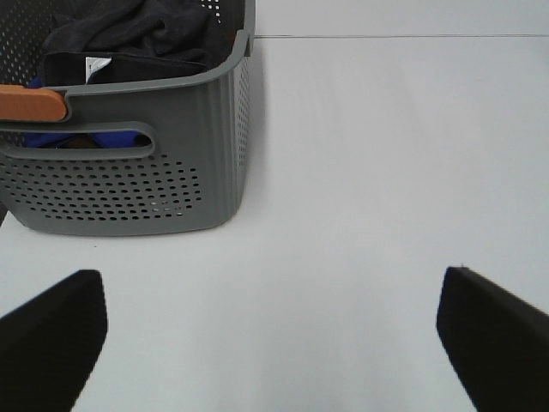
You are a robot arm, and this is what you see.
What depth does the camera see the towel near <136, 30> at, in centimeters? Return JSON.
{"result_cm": 48.2}
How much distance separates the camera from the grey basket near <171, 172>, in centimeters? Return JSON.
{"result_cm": 36.2}
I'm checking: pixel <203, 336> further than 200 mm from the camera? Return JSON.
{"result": true}
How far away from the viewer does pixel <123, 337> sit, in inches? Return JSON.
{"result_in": 14.5}
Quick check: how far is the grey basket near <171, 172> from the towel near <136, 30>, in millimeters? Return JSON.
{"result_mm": 215}
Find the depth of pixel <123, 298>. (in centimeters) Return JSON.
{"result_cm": 39.2}
